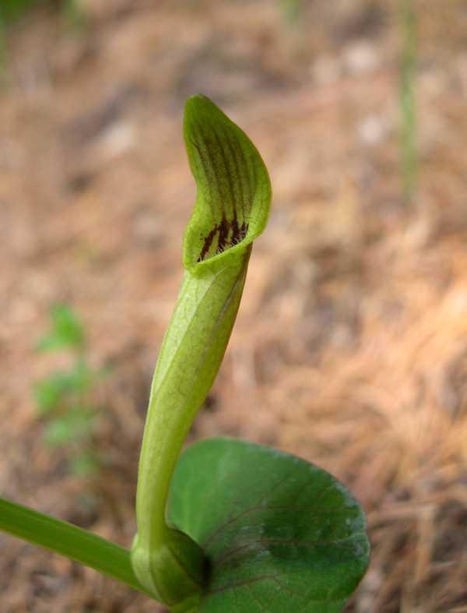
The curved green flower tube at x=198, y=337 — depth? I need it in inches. 3.3 in
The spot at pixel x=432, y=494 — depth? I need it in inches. 4.7 in
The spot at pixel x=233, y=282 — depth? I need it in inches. 3.3 in
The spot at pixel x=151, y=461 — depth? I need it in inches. 3.5 in
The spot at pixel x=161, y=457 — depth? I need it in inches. 3.5 in
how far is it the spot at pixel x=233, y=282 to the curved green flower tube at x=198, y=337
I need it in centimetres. 0.6 cm
